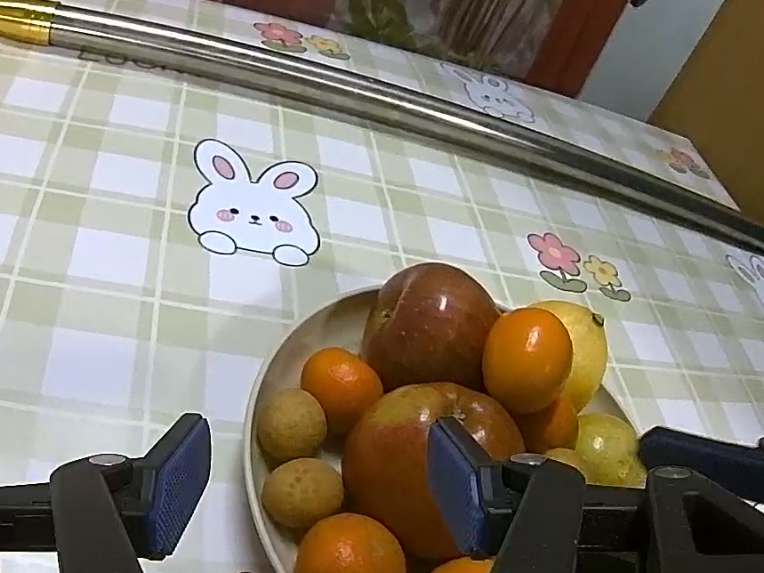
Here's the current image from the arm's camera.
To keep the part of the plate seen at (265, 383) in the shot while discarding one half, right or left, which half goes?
Right
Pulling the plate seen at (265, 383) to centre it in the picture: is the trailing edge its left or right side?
Left
